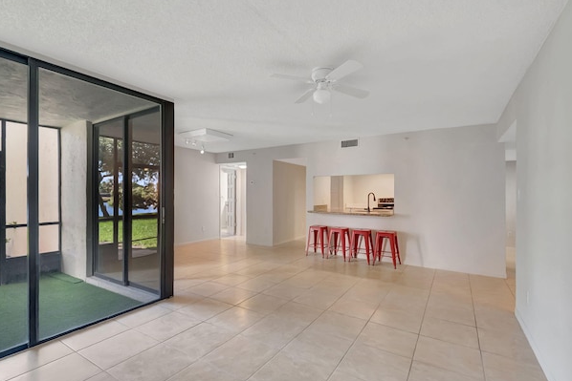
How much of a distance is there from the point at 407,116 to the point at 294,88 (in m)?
2.10

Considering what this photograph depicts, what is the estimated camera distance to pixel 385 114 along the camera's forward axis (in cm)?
418

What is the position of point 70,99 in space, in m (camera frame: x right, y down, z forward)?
(-2.67, -1.12, 3.35)

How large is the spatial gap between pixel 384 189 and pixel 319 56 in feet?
16.2

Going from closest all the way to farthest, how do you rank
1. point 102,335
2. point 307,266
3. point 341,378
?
point 341,378 → point 102,335 → point 307,266

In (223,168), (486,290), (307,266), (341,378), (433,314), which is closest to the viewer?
(341,378)

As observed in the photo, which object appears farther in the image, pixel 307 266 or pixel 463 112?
pixel 307 266

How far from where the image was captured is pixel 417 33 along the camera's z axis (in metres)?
2.09

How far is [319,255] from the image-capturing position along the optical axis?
238 inches

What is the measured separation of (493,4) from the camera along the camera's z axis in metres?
1.78

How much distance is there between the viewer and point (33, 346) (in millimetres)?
2376

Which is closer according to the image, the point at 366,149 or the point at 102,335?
the point at 102,335

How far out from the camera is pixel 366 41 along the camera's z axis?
220 centimetres

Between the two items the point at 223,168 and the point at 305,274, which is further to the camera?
the point at 223,168

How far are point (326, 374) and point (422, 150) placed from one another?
4.44 metres

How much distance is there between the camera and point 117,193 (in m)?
3.94

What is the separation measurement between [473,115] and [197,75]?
3.98m

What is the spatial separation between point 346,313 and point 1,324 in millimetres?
3651

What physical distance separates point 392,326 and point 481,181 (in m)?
3.32

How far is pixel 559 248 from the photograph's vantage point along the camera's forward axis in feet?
6.27

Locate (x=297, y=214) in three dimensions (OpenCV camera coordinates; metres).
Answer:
(0.32, 0.72, 8.17)

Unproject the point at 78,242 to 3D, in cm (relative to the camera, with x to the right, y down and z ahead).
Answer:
(-318, 79, 413)

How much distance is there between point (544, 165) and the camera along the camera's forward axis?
2172mm
